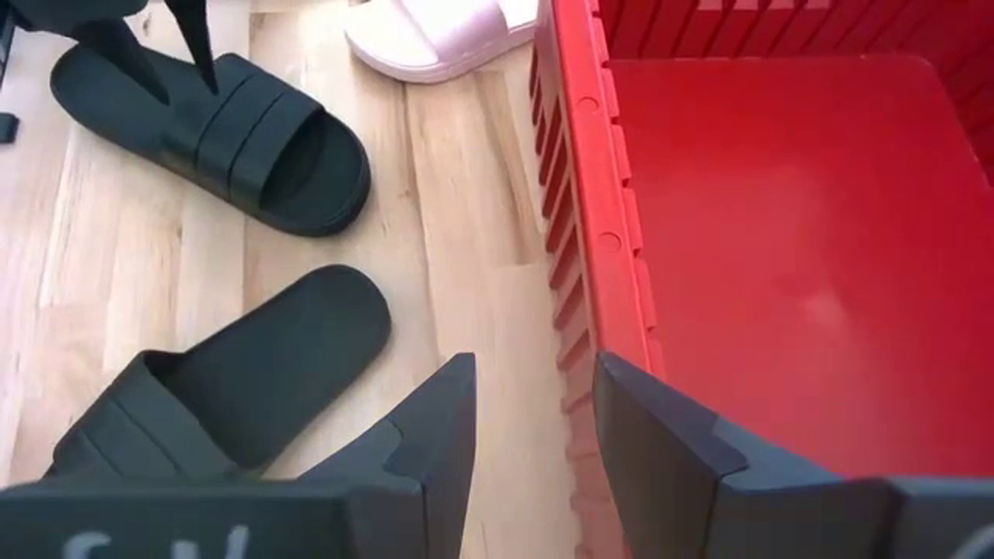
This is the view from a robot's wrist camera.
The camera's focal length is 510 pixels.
Weighing the black slide at <250, 140> against the pink slide at <423, 39> for camera distance, the nearer is the black slide.
From the image, the width of the black slide at <250, 140> is estimated at 10.1 cm.
The longest visible dimension of the black slide at <250, 140> is 26.1 cm.
